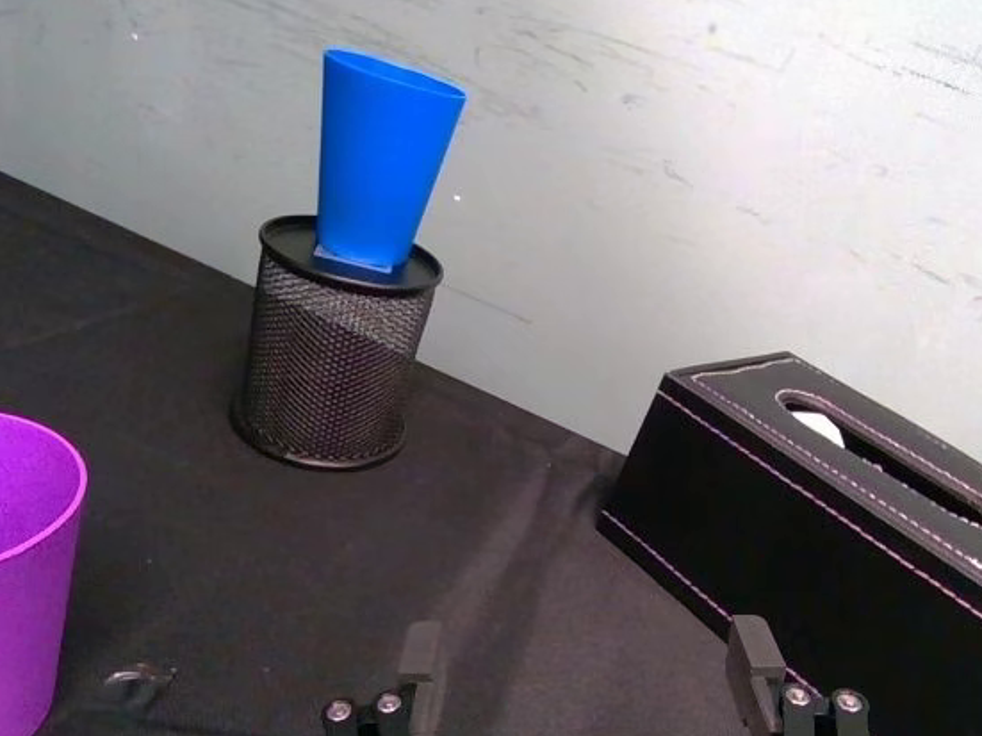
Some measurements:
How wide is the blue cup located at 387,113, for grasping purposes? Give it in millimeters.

around 50 mm

